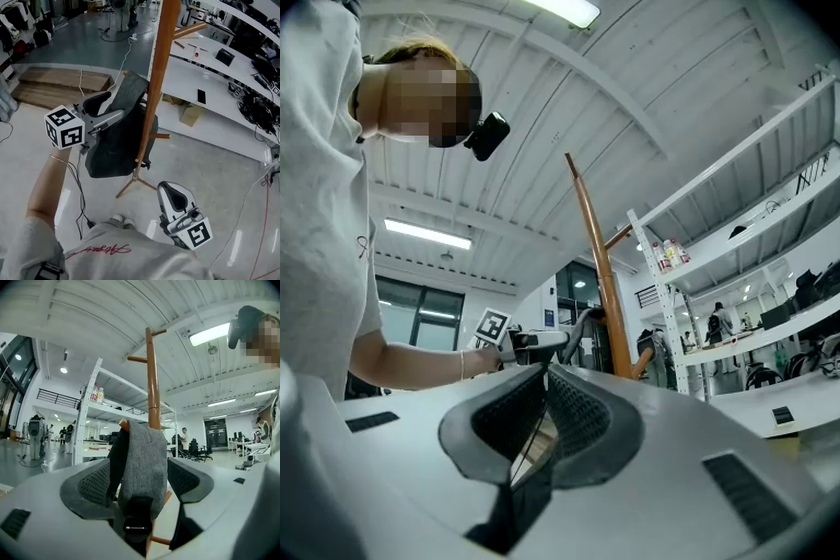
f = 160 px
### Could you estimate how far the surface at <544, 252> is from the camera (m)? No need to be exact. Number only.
2.9

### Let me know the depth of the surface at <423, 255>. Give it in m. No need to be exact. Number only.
2.6

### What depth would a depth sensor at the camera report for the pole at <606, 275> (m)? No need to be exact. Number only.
0.3

